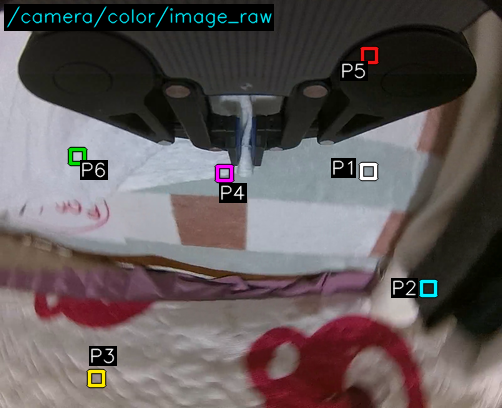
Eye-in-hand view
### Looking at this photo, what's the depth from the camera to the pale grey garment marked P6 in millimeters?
166 millimeters

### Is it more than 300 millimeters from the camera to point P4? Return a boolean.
False

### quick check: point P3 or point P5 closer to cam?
Point P5

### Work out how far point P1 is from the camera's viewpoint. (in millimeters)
174 millimeters

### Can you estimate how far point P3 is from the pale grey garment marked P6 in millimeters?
226 millimeters

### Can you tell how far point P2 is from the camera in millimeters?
149 millimeters

